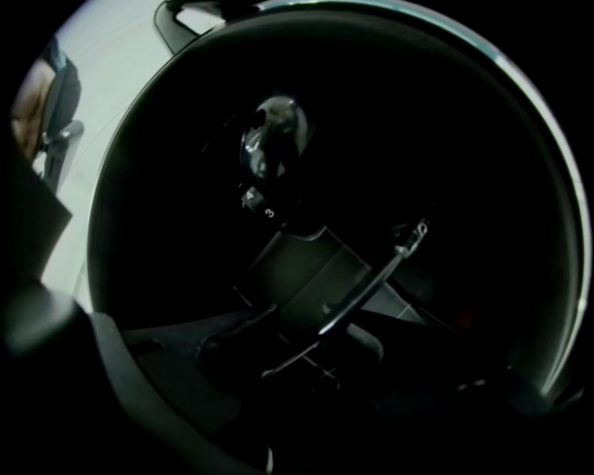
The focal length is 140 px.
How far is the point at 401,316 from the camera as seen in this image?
0.812 ft

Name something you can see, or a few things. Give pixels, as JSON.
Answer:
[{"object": "sword", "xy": [370, 282]}]

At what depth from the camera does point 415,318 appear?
9.34 inches
